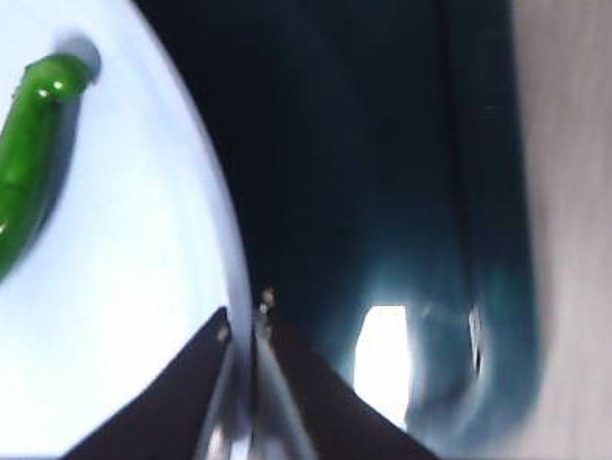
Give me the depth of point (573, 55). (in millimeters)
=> 149
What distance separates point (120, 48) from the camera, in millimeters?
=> 139
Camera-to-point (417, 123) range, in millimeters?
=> 158
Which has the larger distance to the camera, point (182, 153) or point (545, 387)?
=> point (545, 387)
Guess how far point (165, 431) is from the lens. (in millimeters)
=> 86
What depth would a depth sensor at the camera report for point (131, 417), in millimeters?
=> 89
